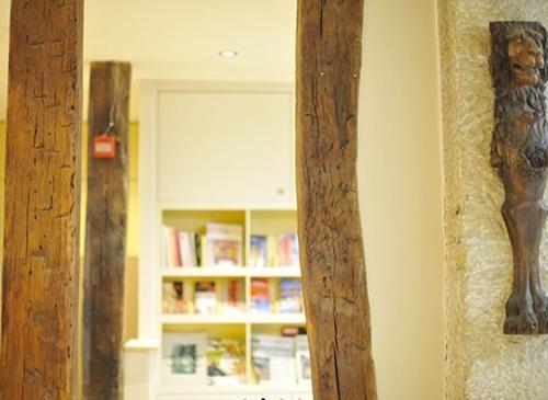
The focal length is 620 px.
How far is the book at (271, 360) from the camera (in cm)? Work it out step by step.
Edges: (274, 335), (274, 385)
Real size ≈ 31.9 cm
Size in the image = 385 − 335 = 50 px
Depth = focal length × real size ÷ size in the image = 620 × 31.9 ÷ 50 = 395.6 cm
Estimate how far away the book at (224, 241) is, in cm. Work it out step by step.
Edges: (223, 223), (223, 265)
Real size ≈ 26.3 cm
Size in the image = 265 − 223 = 42 px
Depth = focal length × real size ÷ size in the image = 620 × 26.3 ÷ 42 = 388.2 cm
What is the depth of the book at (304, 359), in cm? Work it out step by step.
Edges: (301, 334), (304, 383)
Real size ≈ 31.2 cm
Size in the image = √((304 − 301)² + (383 − 334)²) = 49 px
Depth = focal length × real size ÷ size in the image = 620 × 31.2 ÷ 49 = 394.8 cm
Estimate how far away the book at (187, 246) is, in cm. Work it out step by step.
Edges: (186, 231), (189, 267)
Real size ≈ 22.5 cm
Size in the image = √((189 − 186)² + (267 − 231)²) = 36 px
Depth = focal length × real size ÷ size in the image = 620 × 22.5 ÷ 36 = 387.5 cm
